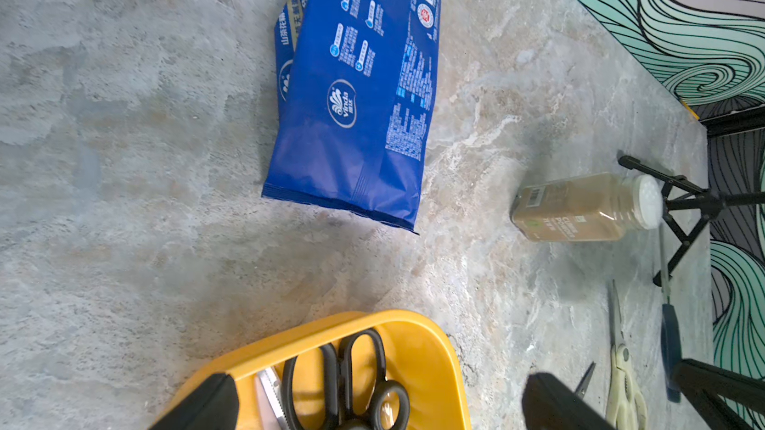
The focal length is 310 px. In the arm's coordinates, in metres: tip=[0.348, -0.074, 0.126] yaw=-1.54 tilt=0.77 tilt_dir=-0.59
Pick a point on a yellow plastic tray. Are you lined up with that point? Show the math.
Yellow plastic tray: pixel (421, 356)
Going straight down, the gripper lands at: (323, 347)
Offset right in the picture ≈ 0.073 m
Offset up in the picture ≈ -0.020 m
Picture right, in the arm's axes = (cos(yaw), sin(yaw)) = (cos(-1.54), sin(-1.54)) = (0.031, -1.000)
Picture up, in the arm's axes = (-sin(yaw), cos(yaw)) = (1.000, 0.031)
Move = offset right × picture right + offset up × picture up = 0.073 × (0.031, -1.000) + (-0.020) × (1.000, 0.031) = (-0.018, -0.074) m
Goal = tip + move = (0.348, -0.074) + (-0.018, -0.074) = (0.330, -0.148) m
Distance to move = √((-0.018)² + (-0.074)²) = 0.076 m
Lined up (within 0.02 m)? 0.076 ≥ 0.02, so no
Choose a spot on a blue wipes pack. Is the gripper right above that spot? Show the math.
Blue wipes pack: pixel (357, 24)
Going straight down, the gripper lands at: (323, 347)
Offset right in the picture ≈ 0.025 m
Offset up in the picture ≈ 0.175 m
Picture right, in the arm's axes = (cos(yaw), sin(yaw)) = (cos(-1.54), sin(-1.54)) = (0.031, -1.000)
Picture up, in the arm's axes = (-sin(yaw), cos(yaw)) = (1.000, 0.031)
Move = offset right × picture right + offset up × picture up = 0.025 × (0.031, -1.000) + 0.175 × (1.000, 0.031) = (0.176, -0.020) m
Goal = tip + move = (0.348, -0.074) + (0.176, -0.020) = (0.524, -0.094) m
Distance to move = √(0.176² + (-0.020)²) = 0.177 m
Lined up (within 0.02 m)? 0.177 ≥ 0.02, so no
